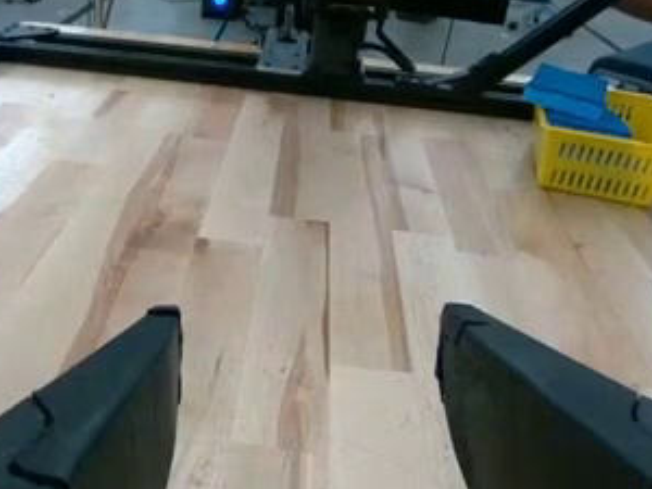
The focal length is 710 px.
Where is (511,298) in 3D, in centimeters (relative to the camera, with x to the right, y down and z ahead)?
(11.3, 3.3, 45.2)

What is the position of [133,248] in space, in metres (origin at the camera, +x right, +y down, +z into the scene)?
(-0.124, 0.003, 0.441)

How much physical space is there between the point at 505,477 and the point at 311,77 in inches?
27.08

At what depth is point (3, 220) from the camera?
1.466 feet

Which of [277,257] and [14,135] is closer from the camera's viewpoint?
[277,257]

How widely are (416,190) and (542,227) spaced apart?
9.8 cm

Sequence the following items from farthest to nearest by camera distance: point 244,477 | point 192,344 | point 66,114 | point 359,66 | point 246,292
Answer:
point 359,66 > point 66,114 > point 246,292 > point 192,344 > point 244,477

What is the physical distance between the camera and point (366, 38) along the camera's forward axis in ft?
2.619

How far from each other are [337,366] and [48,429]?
0.310m

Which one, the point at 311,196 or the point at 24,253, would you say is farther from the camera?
the point at 311,196

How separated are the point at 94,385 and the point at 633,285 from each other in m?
0.468

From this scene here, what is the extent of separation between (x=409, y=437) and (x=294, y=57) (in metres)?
0.532

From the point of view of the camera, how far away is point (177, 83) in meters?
0.726

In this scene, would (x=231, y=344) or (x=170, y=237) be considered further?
(x=170, y=237)

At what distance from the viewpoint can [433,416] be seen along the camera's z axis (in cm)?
34.9

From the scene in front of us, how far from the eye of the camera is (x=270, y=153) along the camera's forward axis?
59.9cm

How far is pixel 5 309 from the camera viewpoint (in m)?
0.367

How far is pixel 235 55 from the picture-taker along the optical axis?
0.785m

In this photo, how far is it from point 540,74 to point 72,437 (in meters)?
0.634

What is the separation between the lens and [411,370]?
37.6cm

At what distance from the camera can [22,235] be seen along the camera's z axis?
434 mm

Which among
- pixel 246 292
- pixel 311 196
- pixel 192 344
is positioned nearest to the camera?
pixel 192 344

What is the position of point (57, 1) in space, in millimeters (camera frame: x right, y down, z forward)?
(-1810, -1639, 4498)
